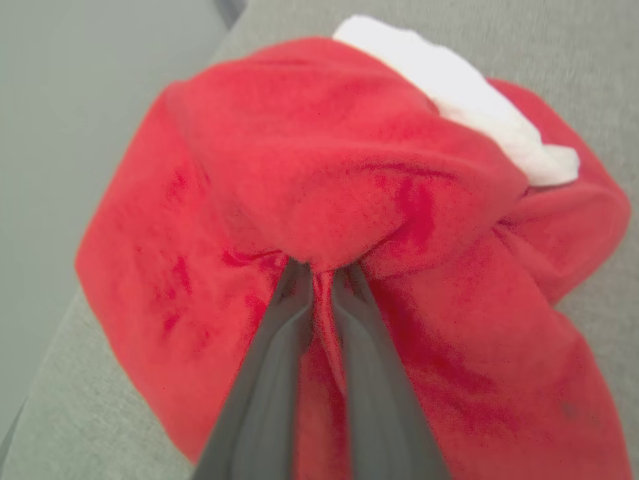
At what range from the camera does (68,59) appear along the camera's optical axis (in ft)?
1.215

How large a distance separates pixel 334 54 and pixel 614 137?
0.144 meters

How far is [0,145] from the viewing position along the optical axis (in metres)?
0.344

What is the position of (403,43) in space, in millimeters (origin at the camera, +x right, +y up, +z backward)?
(42, 100, -159)

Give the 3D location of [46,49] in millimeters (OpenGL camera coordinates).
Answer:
(-299, 209, -350)

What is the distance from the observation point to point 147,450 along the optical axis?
0.161 m

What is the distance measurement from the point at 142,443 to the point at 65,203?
36.5 centimetres

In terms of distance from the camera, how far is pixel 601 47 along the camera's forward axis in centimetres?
16.9

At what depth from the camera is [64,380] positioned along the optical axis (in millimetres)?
188

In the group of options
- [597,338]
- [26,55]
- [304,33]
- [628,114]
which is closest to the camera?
[597,338]

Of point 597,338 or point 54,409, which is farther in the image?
point 54,409

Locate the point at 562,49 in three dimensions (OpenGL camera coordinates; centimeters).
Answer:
(14.2, 11.1, -17.4)

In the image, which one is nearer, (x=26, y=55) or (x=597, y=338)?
(x=597, y=338)

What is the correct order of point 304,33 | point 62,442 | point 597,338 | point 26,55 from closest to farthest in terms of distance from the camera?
point 597,338, point 62,442, point 304,33, point 26,55

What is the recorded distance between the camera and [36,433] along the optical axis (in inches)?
7.17

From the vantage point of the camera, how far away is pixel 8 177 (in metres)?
0.357

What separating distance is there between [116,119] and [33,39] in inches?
4.45

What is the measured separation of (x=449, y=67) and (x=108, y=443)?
0.831 ft

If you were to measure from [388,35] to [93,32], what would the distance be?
39.7 centimetres

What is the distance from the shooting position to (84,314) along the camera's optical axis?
199 mm

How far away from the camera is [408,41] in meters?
0.158

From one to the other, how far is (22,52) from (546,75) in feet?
1.574

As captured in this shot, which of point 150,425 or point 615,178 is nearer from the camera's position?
point 615,178
